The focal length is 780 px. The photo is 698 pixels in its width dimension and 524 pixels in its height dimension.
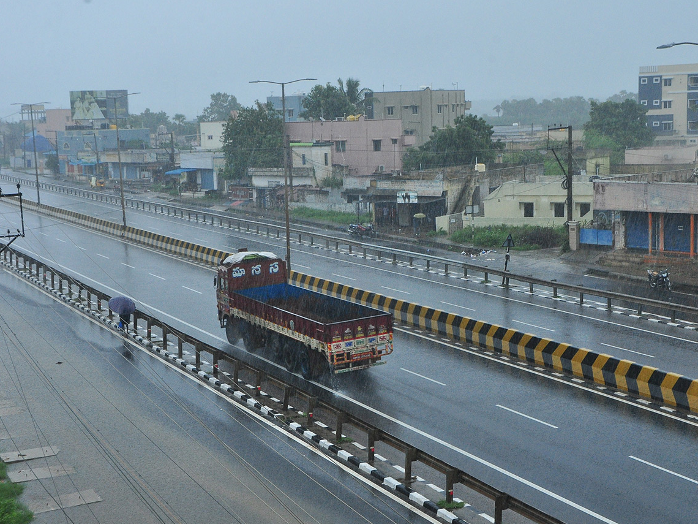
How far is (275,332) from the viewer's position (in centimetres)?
2310

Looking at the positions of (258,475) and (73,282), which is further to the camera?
(73,282)

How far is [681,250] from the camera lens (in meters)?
38.5

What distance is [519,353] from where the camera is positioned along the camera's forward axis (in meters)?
23.2

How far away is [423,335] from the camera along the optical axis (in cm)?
2640

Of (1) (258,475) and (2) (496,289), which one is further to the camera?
(2) (496,289)

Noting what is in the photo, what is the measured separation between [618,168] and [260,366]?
186ft

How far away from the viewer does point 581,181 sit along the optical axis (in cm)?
5149

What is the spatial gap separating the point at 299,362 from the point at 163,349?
563 centimetres

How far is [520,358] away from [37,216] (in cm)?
5240

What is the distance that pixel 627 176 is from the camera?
47.3m

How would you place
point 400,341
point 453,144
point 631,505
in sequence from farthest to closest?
point 453,144 → point 400,341 → point 631,505

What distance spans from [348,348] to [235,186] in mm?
53830

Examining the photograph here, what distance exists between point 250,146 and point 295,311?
51.1m

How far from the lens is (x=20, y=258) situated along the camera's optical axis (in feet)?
148

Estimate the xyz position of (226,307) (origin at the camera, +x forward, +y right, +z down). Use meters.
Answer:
(25.84, -4.08, 1.50)

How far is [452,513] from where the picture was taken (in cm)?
1325

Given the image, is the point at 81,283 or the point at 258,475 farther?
the point at 81,283

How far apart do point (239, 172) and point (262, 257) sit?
165 feet

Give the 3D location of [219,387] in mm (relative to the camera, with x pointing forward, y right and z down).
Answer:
(20951, -3489, 3365)

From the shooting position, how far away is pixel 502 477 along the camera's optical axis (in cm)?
1490

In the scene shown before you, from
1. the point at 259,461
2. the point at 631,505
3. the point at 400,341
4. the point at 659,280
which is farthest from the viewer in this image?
the point at 659,280

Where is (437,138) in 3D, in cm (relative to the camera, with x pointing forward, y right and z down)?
(7166, 813, -1131)
